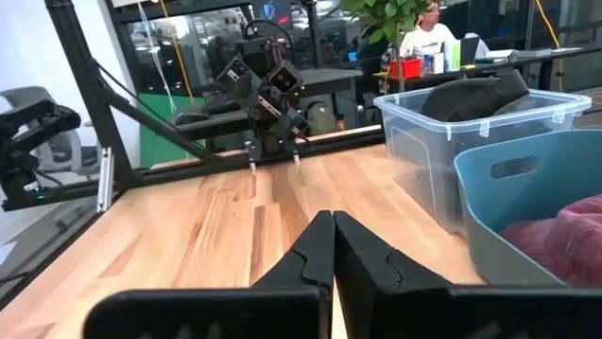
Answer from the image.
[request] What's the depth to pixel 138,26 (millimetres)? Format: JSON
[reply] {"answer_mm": 3510}
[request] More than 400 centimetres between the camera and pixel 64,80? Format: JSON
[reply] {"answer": false}
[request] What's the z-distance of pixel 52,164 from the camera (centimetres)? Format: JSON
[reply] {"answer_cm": 261.7}
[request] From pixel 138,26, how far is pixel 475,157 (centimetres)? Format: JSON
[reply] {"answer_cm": 409.7}
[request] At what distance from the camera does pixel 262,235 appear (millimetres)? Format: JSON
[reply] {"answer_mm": 462}
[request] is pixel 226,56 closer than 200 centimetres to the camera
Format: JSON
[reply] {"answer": false}
